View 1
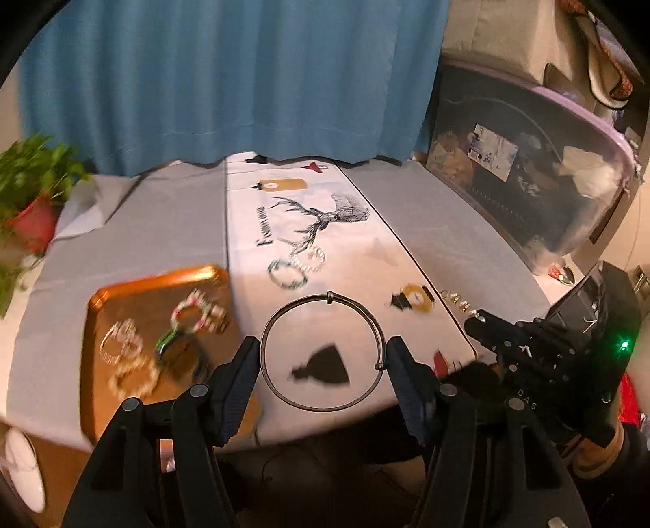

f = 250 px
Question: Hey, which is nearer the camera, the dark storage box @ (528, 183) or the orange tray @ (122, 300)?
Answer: The orange tray

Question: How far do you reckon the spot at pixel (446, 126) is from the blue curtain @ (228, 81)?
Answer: 67.3 cm

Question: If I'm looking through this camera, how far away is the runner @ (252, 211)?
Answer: 48.6 cm

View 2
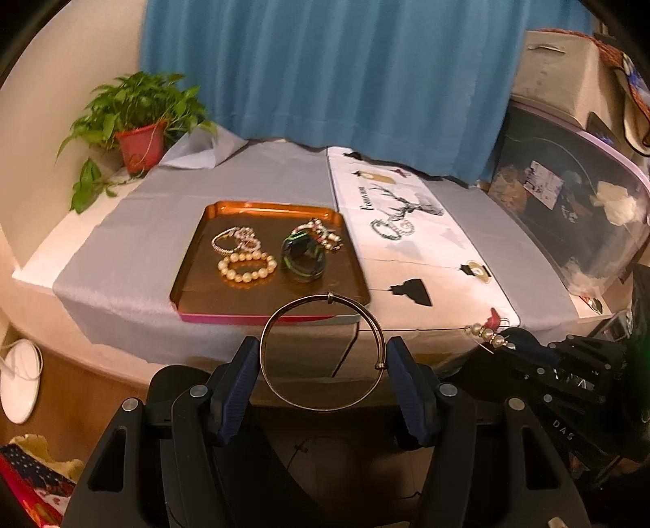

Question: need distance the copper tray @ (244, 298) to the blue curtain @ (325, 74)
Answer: 68.2 cm

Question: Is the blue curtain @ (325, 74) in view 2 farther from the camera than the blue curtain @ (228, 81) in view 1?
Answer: Yes

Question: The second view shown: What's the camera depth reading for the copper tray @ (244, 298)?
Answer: 30.3 cm

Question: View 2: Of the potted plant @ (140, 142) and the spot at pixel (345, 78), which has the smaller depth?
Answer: The potted plant @ (140, 142)

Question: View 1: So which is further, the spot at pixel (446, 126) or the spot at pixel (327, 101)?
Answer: The spot at pixel (446, 126)

